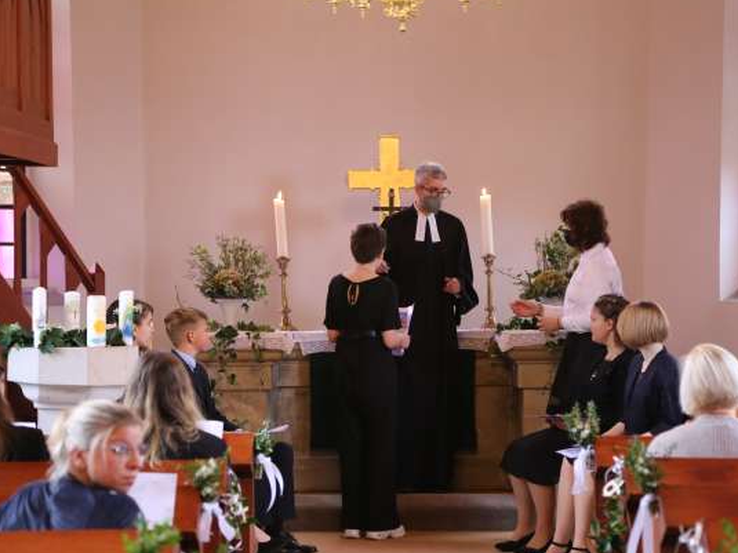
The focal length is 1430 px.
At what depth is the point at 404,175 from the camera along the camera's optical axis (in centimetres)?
1048

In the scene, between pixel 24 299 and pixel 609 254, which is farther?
pixel 24 299

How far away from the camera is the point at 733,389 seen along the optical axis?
5.39 meters

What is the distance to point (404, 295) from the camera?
9.27 m

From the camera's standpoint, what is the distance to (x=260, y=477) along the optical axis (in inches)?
274

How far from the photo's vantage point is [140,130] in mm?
11373

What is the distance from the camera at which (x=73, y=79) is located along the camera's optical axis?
10.6m

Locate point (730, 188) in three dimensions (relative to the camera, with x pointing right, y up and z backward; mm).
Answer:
(2719, 664, -10751)

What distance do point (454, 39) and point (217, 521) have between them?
6.27 m

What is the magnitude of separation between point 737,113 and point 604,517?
199 inches

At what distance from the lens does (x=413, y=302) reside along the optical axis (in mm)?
9249

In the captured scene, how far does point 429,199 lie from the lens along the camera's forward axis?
361 inches

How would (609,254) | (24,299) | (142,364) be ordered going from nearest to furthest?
(142,364)
(609,254)
(24,299)

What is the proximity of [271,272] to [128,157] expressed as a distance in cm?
186

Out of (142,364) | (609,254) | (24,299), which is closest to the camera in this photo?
(142,364)

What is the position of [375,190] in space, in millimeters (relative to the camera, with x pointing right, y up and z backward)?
(54, 671, -11221)

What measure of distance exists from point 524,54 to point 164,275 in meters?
3.34

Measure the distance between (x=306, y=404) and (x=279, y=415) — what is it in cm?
19

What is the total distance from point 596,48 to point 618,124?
615mm

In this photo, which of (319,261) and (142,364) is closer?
(142,364)

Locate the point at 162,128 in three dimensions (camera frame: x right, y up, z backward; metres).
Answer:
(-1.65, 1.18, -11.41)

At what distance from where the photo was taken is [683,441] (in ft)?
18.1
